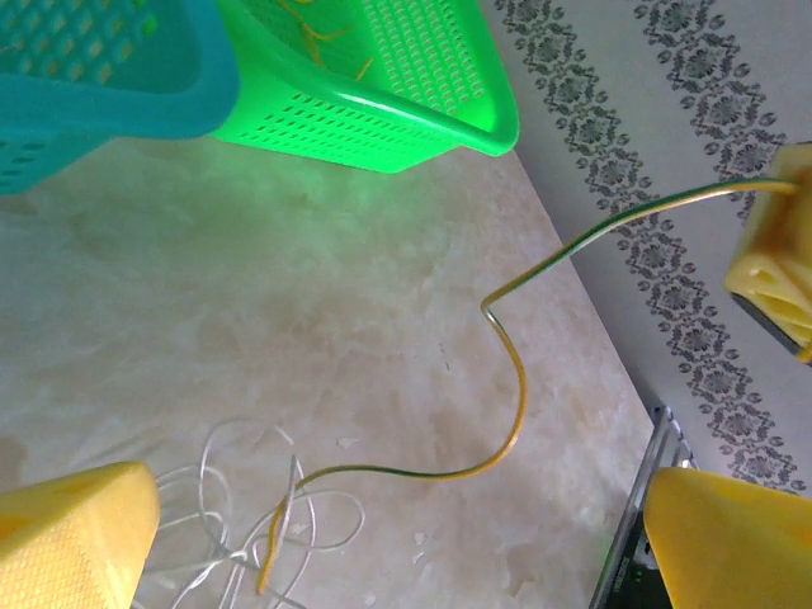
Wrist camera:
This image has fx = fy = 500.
Question: Tell the distance of the fingers tips to the light blue basket near (94, 70).
a: 88.8 cm
b: 31.6 cm
c: 18.8 cm
d: 53.0 cm
Answer: c

Question: In gripper-forward terms, how far away is the green basket near (433, 94) from the tips?
a: 21.9 cm
b: 61.3 cm
c: 102.4 cm
d: 36.6 cm
Answer: d

Question: Determine the vertical component, in the gripper camera image, of the green basket near (433, 94)'s offset from the gripper's pointing line.
a: up 5.1 cm
b: down 5.1 cm
Answer: a

Question: What's the sideways correction so the jaws line up with the green basket near (433, 94)?
a: right 2.5 cm
b: left 2.5 cm
Answer: a

